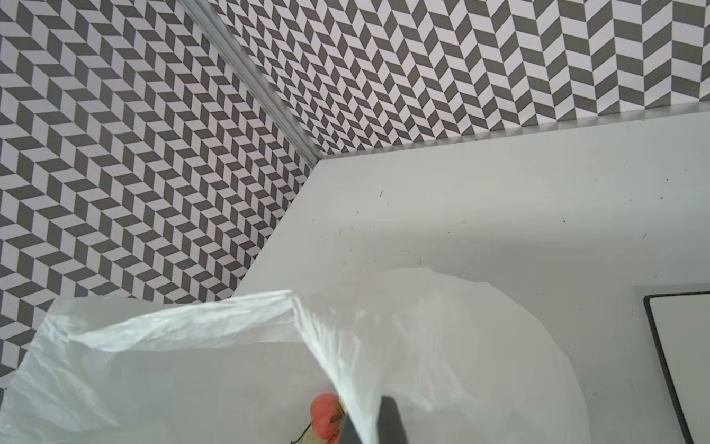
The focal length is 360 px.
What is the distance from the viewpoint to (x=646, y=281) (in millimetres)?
313

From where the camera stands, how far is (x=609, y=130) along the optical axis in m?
0.426

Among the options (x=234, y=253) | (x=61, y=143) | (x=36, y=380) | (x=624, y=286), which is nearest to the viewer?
(x=36, y=380)

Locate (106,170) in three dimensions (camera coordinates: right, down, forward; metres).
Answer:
(-0.390, -0.076, 0.548)

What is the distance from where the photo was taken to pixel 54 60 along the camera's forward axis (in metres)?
0.495

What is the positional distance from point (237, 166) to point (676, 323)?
2.263 ft

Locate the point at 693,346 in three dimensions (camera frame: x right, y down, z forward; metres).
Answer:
(0.253, 0.087, 0.271)

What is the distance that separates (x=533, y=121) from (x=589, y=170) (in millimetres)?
119

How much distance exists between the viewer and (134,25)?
1.854ft

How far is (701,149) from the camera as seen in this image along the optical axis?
35.8cm

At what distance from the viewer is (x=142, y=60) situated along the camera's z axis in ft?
1.893

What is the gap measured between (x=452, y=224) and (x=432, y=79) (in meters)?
0.209

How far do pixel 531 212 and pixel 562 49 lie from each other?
0.182m

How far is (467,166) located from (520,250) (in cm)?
16.0

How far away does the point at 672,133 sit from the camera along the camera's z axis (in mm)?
383

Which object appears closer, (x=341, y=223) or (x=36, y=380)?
(x=36, y=380)

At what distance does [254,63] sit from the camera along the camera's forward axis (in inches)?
26.41

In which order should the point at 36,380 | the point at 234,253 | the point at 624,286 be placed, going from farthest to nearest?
the point at 234,253, the point at 624,286, the point at 36,380

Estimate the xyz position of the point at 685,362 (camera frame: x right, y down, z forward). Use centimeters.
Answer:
(24.4, 9.7, 26.8)

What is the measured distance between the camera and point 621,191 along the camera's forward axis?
1.232 feet

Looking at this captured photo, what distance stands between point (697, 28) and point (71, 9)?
77.0 centimetres

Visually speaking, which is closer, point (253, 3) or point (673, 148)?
point (673, 148)
